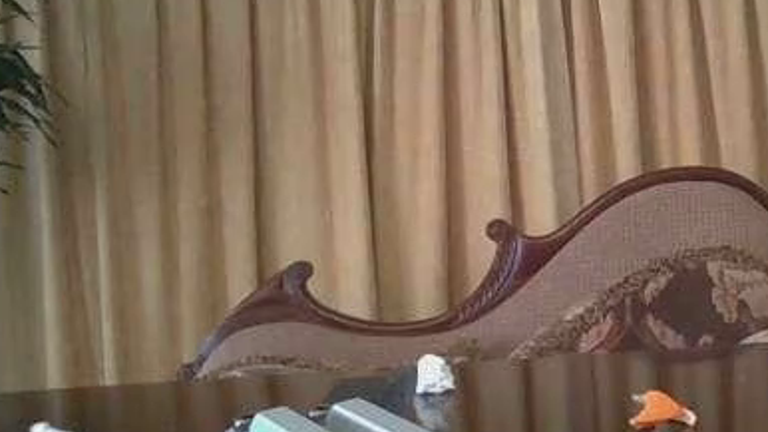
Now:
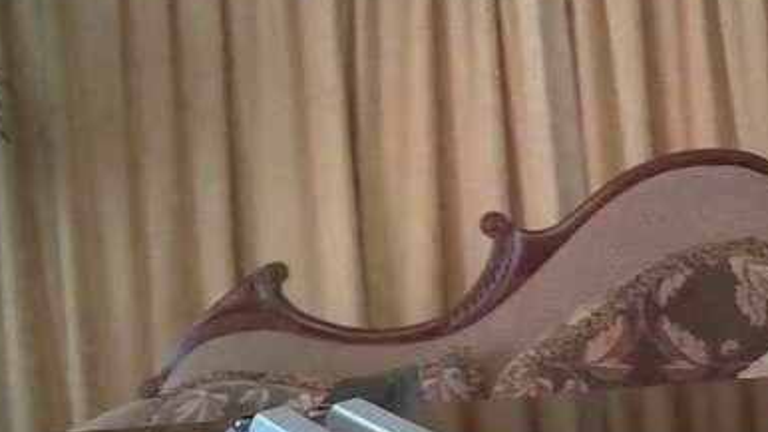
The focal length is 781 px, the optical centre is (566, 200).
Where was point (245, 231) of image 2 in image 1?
[267, 232]
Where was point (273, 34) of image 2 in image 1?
[297, 54]
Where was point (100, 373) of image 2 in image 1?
[131, 361]
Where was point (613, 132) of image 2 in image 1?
[607, 149]
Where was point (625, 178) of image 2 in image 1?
[617, 191]
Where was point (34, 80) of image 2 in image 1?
[77, 91]
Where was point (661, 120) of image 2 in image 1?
[650, 139]
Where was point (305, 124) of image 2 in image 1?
[325, 136]
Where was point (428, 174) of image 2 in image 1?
[437, 184]
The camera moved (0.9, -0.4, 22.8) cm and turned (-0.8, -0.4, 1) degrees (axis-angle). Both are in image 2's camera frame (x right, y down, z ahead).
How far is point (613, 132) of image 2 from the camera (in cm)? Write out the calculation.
Same point in image 1: (607, 149)
Lens distortion: small
With the camera's turn undone = (607, 149) rotated by (0.8, 0.4, -1) degrees = (612, 137)
Disparity in y = 137 − 132 = 5 px, too small to triangulate
Depth by eye ≈ 244.5 cm
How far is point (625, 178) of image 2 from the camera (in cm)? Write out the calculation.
Same point in image 1: (617, 191)
Lens distortion: small
With the camera's turn undone = (617, 191) rotated by (0.8, 0.4, -1) degrees = (622, 179)
Disparity in x = 622 − 625 = -3 px, too small to triangulate
Depth by eye ≈ 191.0 cm
